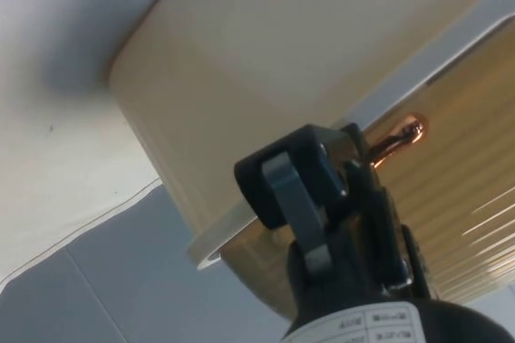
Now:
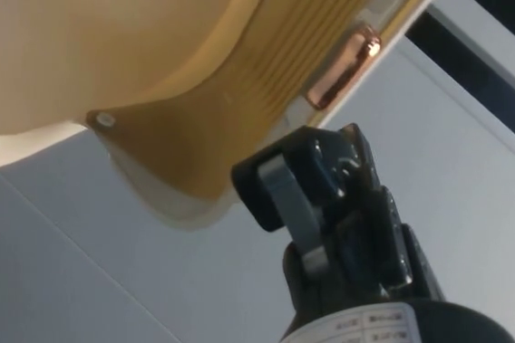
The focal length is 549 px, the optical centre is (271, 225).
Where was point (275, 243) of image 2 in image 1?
[279, 324]
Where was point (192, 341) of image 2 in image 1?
out of view
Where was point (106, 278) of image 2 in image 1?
[108, 321]
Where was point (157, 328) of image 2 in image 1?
out of view
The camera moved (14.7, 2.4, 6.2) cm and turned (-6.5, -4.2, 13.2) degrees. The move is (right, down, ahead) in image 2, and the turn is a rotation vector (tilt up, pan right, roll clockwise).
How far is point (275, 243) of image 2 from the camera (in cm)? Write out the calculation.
Same point in image 1: (279, 324)
Lens distortion: small
Without the rotation = (279, 324) rotated by (6.5, 4.2, -13.2) degrees = (334, 253)
Parallax in x = 334 − 275 = 59 px
Pixels from centre = 334 − 271 = 63 px
Depth = (focal length × move right − pixels from centre × move ahead) ÷ parallax = (549 × 14.7 − 63 × 6.2) ÷ 59 = (8070.3 − 390.6) ÷ 59 = 7679.7 ÷ 59 = 130.2 cm
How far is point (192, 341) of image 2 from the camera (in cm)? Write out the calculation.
Same point in image 1: out of view, so can't triangulate
Estimated depth ≈ 132.2 cm
